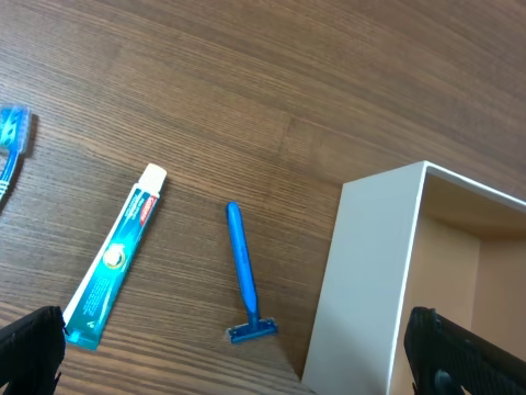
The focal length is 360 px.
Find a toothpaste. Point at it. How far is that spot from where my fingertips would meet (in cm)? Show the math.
Where the fingertips would meet: at (233, 324), depth ≈ 9.5 cm
Toothpaste: at (87, 312), depth ≈ 25.8 cm
Ahead = object depth - fingertip depth = 25.8 - 9.5 = 16.3 cm
Right of the fingertips ≈ -10.8 cm
Down from the fingertips ≈ 4.9 cm
Distance = sqrt(ahead^2 + right^2 + down^2) = sqrt(16.3^2 + (-10.8)^2 + 4.9^2) = 20.2 cm
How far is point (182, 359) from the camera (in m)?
0.281
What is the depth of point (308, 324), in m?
0.316
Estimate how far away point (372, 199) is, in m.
0.294
